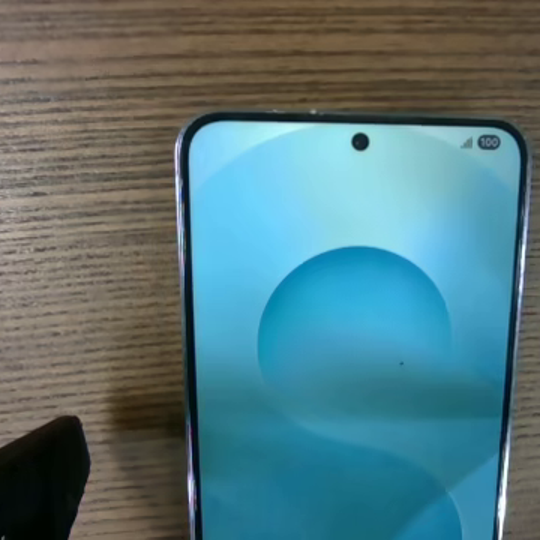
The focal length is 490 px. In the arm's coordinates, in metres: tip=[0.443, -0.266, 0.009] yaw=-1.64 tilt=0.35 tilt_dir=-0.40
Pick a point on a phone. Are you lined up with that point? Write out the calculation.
Phone: pixel (353, 345)
Where the gripper would land: (317, 424)
Error right in the image ≈ 0.008 m
Error up in the image ≈ 0.017 m
Image right, in the arm's axes = (cos(yaw), sin(yaw)) = (cos(-1.64), sin(-1.64)) = (-0.069, -0.998)
Image up, in the arm's axes = (-sin(yaw), cos(yaw)) = (0.998, -0.069)
Move = error right × image right + error up × image up = 0.008 × (-0.069, -0.998) + 0.017 × (0.998, -0.069) = (0.016, -0.009) m
Target = tip + move = (0.443, -0.266) + (0.016, -0.009) = (0.459, -0.275) m
Length of the move = √(0.016² + (-0.009)²) = 0.018 m
Lined up (within 0.02 m)? 0.018 < 0.02, so yes
